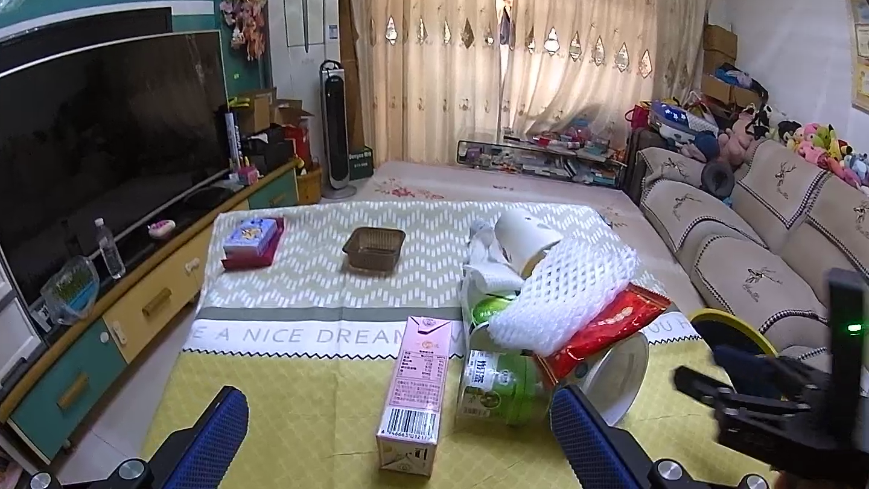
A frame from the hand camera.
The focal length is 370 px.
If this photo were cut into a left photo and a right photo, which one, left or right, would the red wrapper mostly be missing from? Left.
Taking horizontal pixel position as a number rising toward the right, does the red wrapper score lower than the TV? No.
